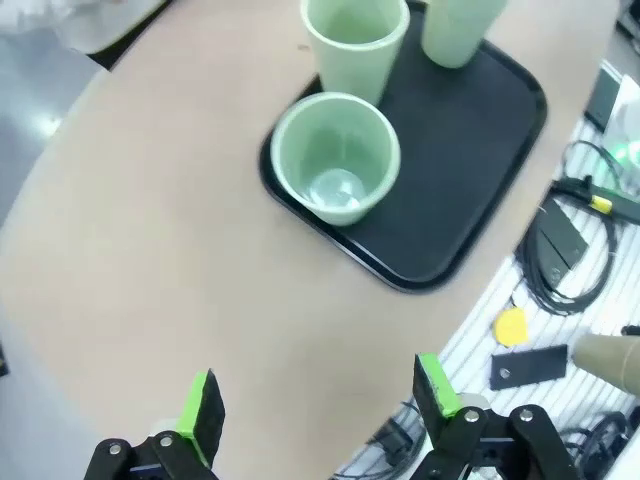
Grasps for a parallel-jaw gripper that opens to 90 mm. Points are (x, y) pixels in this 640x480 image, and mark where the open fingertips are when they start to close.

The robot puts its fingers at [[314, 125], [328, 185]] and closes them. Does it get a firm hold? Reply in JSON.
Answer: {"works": false, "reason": "too_narrow"}

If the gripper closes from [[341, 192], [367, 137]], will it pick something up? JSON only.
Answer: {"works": false, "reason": "too_narrow"}

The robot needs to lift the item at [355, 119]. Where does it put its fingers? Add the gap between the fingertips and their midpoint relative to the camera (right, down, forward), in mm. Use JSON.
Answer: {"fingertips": [[344, 181], [358, 245]], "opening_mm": 50, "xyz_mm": [25, -23, 274]}

